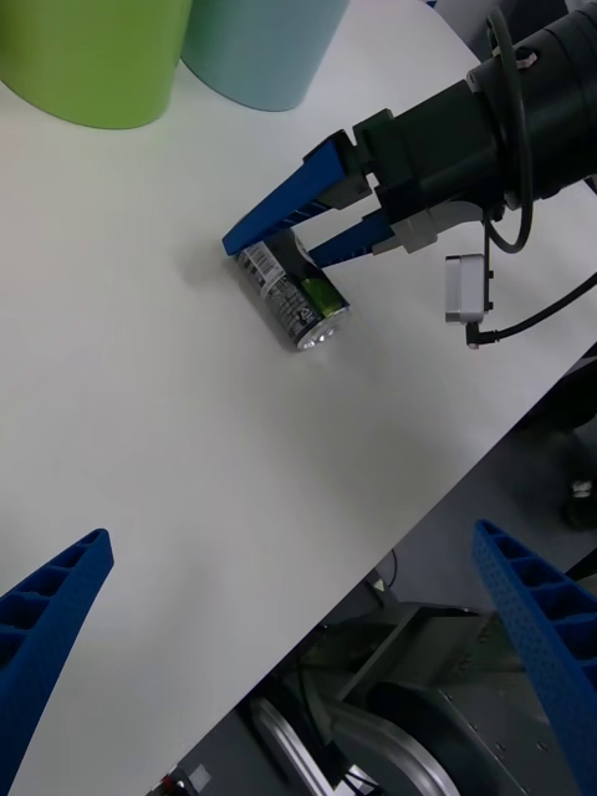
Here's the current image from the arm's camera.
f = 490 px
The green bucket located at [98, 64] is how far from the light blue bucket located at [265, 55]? 17.0 cm
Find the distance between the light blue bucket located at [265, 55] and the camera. 45.8 cm
